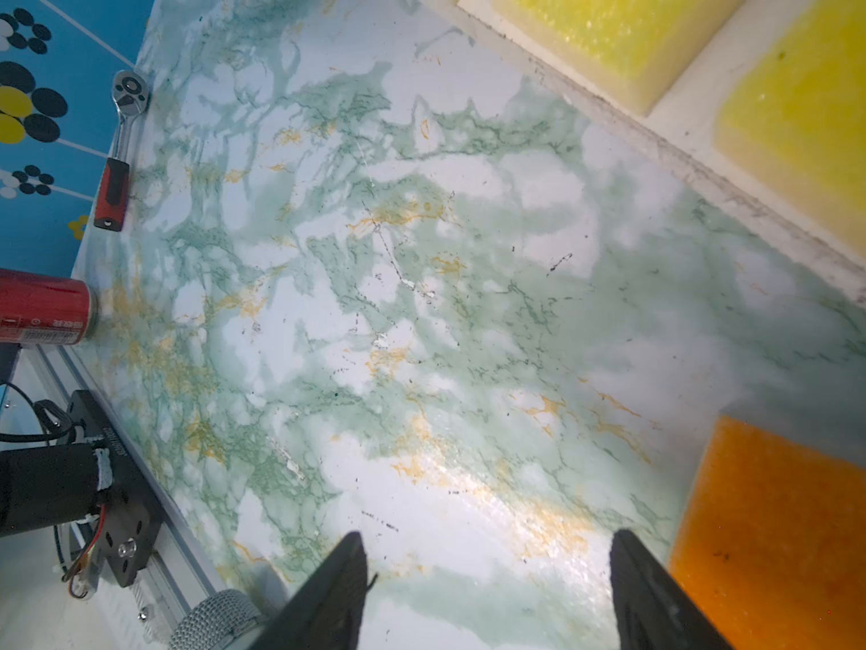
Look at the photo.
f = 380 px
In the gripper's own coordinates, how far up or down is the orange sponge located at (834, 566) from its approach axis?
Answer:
2.1 cm down
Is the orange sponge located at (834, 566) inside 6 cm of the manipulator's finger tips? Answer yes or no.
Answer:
No
